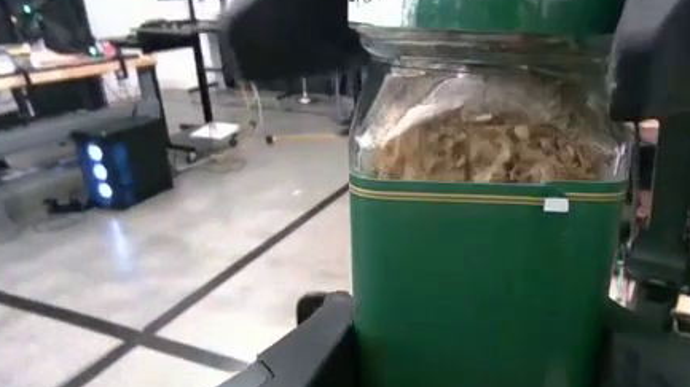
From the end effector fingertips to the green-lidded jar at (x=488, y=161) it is 0.045 metres.
